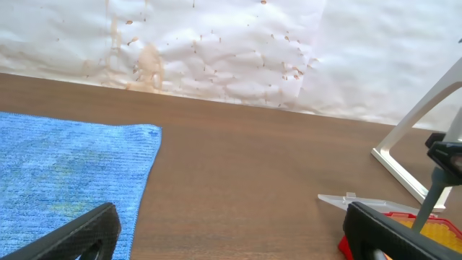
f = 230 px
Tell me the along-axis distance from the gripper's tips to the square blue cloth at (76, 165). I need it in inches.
Approx. 7.6 in
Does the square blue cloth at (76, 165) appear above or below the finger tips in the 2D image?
Above
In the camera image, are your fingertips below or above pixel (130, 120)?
Below
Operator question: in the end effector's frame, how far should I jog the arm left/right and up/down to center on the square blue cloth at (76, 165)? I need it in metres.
Left by 0.229 m; down by 0.119 m
